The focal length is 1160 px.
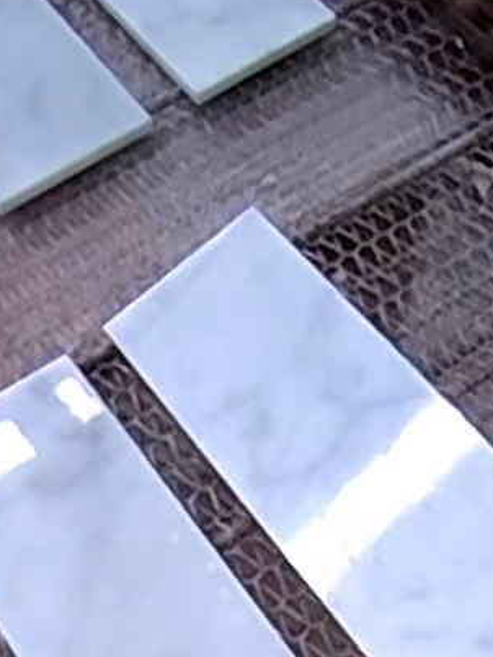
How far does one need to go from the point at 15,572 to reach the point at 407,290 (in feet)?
0.877

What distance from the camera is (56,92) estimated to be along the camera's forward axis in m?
0.716

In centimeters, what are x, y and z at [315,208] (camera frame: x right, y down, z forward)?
(4.1, -7.0, 69.7)

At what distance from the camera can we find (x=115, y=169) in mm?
705

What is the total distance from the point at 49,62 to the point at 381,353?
30.3 centimetres

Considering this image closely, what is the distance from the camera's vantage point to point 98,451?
58.9 cm

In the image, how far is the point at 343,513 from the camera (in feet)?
1.752

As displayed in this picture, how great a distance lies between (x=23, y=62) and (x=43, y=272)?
0.471 ft

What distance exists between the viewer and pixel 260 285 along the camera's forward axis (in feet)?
2.023

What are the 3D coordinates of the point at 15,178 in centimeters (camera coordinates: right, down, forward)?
(-13.5, -8.6, 69.0)

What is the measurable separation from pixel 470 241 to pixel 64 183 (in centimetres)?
24.2

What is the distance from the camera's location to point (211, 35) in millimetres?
762

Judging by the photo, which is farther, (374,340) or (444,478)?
(374,340)

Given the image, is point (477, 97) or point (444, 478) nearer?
point (444, 478)

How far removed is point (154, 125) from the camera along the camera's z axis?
2.370 ft

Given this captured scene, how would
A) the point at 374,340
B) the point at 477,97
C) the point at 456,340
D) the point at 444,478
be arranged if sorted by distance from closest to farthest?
the point at 444,478 → the point at 374,340 → the point at 456,340 → the point at 477,97

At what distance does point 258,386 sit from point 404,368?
0.249 feet

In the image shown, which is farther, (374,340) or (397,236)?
(397,236)

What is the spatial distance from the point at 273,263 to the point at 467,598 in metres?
0.214

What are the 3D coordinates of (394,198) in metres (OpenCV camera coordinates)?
(0.088, -0.076, 0.699)

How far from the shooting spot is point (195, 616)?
53.1 cm

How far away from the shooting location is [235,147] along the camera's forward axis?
2.362 feet

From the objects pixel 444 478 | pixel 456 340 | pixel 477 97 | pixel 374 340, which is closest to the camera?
pixel 444 478
